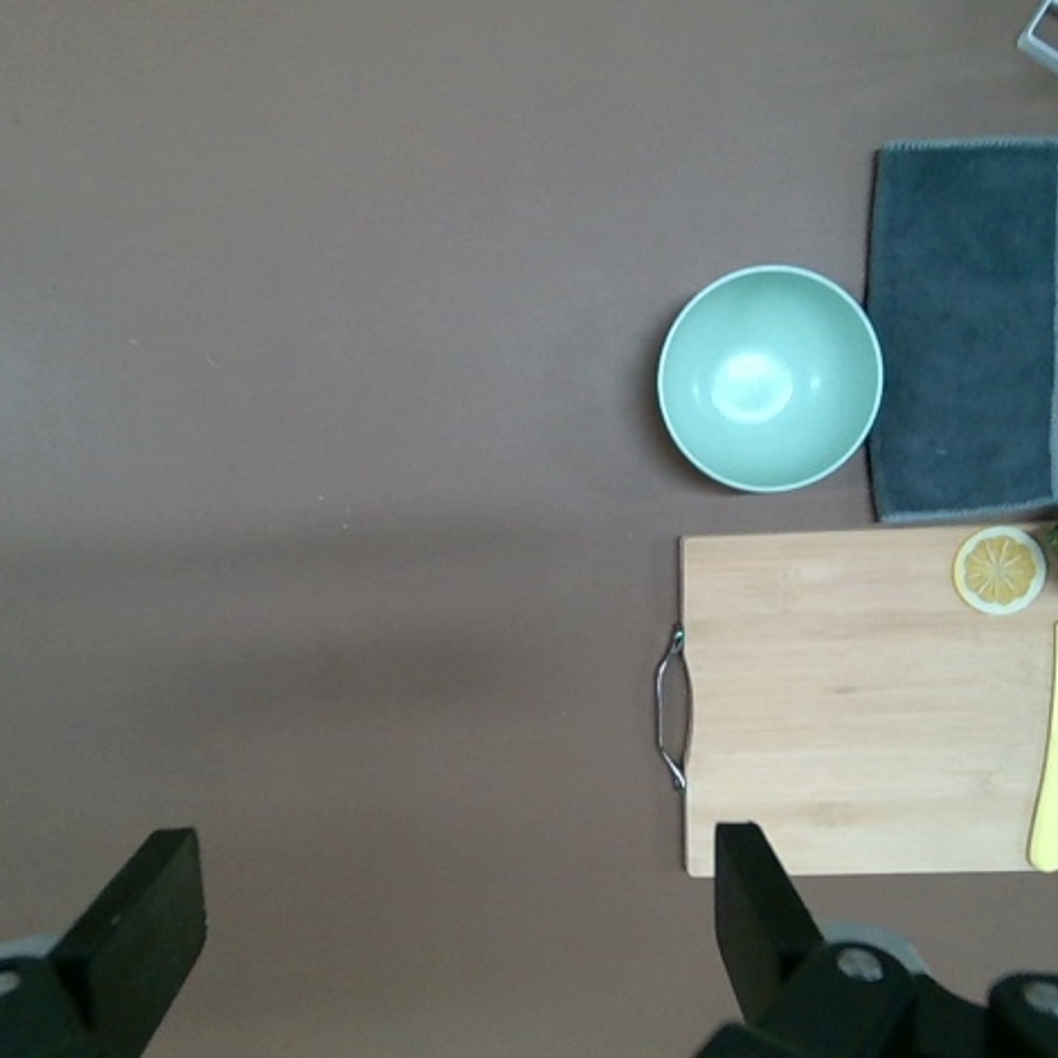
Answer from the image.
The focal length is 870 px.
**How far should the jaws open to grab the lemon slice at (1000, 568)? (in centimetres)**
5.8 cm

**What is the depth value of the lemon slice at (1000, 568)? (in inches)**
22.2 in

